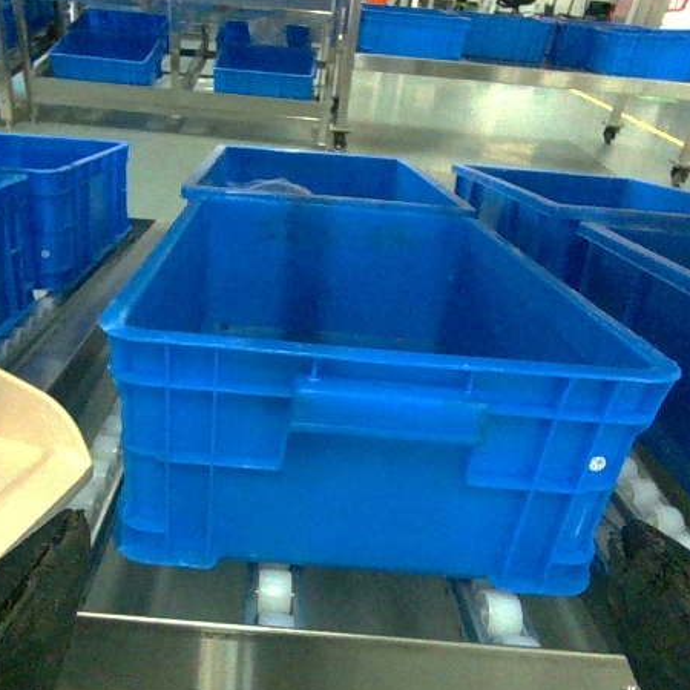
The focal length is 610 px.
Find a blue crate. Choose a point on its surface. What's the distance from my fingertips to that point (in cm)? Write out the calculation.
Where the fingertips would meet: at (316, 506), depth ≈ 10.1 cm
Blue crate: at (358, 385), depth ≈ 33.2 cm
Ahead = object depth - fingertip depth = 33.2 - 10.1 = 23.1 cm
Right of the fingertips ≈ 4.3 cm
Down from the fingertips ≈ -1.4 cm
Total distance = sqrt(ahead^2 + right^2 + down^2) = sqrt(23.1^2 + 4.3^2 + (-1.4)^2) = 23.5 cm
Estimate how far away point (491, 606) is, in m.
0.38
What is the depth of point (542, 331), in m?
0.50
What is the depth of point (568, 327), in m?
0.46
